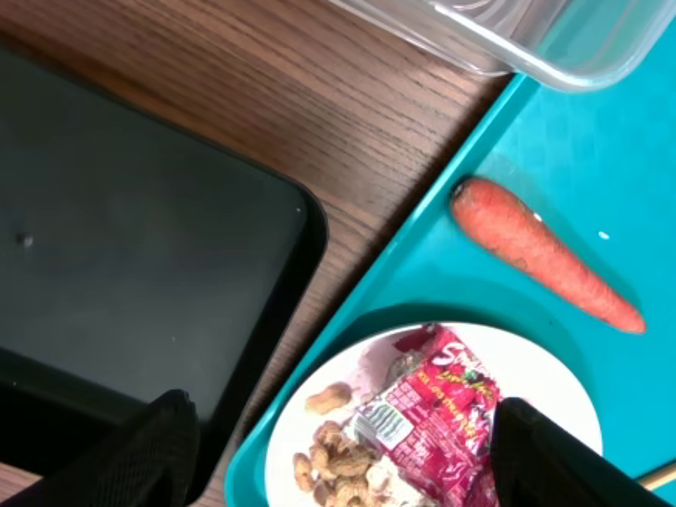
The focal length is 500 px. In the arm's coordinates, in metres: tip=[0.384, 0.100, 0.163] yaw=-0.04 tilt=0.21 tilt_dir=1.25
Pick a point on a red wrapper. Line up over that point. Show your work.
Red wrapper: pixel (429, 416)
Where the gripper would land: (326, 225)
Gap right in the picture ≈ 0.053 m
Gap up in the picture ≈ -0.101 m
Picture right, in the arm's axes = (cos(yaw), sin(yaw)) = (cos(-0.04), sin(-0.04)) = (0.999, -0.040)
Picture up, in the arm's axes = (-sin(yaw), cos(yaw)) = (0.040, 0.999)
Move = gap right × picture right + gap up × picture up = 0.053 × (0.999, -0.040) + (-0.101) × (0.040, 0.999) = (0.049, -0.103) m
Target = tip + move = (0.384, 0.100) + (0.049, -0.103) = (0.433, -0.003) m
Length of the move = √(0.049² + (-0.103)²) = 0.114 m
Already lined up (within 0.02 m)? 0.114 ≥ 0.02, so no
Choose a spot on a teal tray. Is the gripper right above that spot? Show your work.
Teal tray: pixel (673, 167)
Where the gripper would land: (326, 225)
Gap right in the picture ≈ 0.177 m
Gap up in the picture ≈ 0.029 m
Picture right, in the arm's axes = (cos(yaw), sin(yaw)) = (cos(-0.04), sin(-0.04)) = (0.999, -0.040)
Picture up, in the arm's axes = (-sin(yaw), cos(yaw)) = (0.040, 0.999)
Move = gap right × picture right + gap up × picture up = 0.177 × (0.999, -0.040) + 0.029 × (0.040, 0.999) = (0.178, 0.022) m
Target = tip + move = (0.384, 0.100) + (0.178, 0.022) = (0.562, 0.122) m
Length of the move = √(0.178² + 0.022²) = 0.179 m
Lined up (within 0.02 m)? 0.179 ≥ 0.02, so no
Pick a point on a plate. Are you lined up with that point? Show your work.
Plate: pixel (532, 377)
Where the gripper would land: (326, 225)
Gap right in the picture ≈ 0.109 m
Gap up in the picture ≈ -0.083 m
Picture right, in the arm's axes = (cos(yaw), sin(yaw)) = (cos(-0.04), sin(-0.04)) = (0.999, -0.040)
Picture up, in the arm's axes = (-sin(yaw), cos(yaw)) = (0.040, 0.999)
Move = gap right × picture right + gap up × picture up = 0.109 × (0.999, -0.040) + (-0.083) × (0.040, 0.999) = (0.106, -0.087) m
Target = tip + move = (0.384, 0.100) + (0.106, -0.087) = (0.490, 0.013) m
Length of the move = √(0.106² + (-0.087)²) = 0.137 m
Lined up (within 0.02 m)? 0.137 ≥ 0.02, so no
